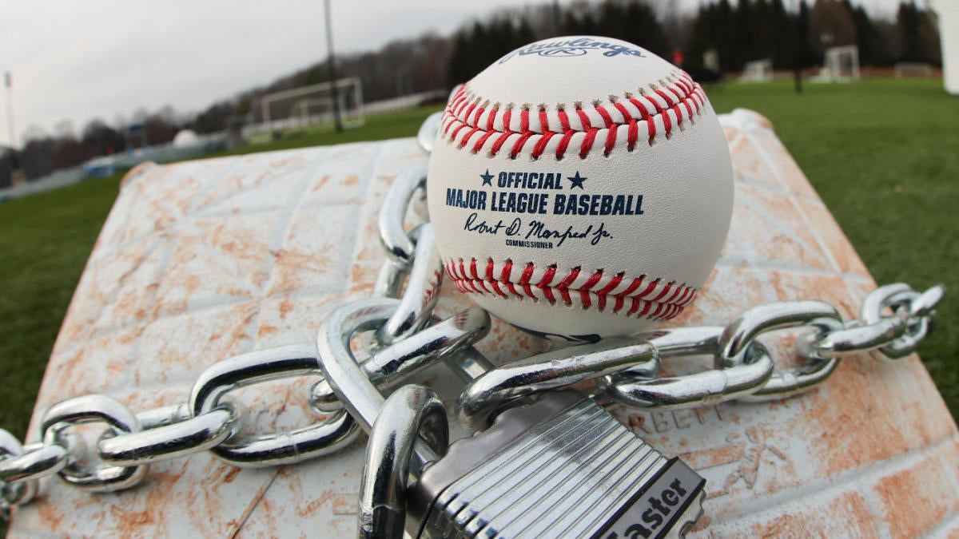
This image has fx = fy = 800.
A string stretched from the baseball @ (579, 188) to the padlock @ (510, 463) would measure 62 millimeters.
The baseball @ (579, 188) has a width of 71 millimeters.
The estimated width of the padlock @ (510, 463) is 47 millimeters.
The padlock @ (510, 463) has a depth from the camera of 170 millimeters.
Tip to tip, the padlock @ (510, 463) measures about 86 millimeters.
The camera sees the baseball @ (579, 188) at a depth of 179 millimeters.
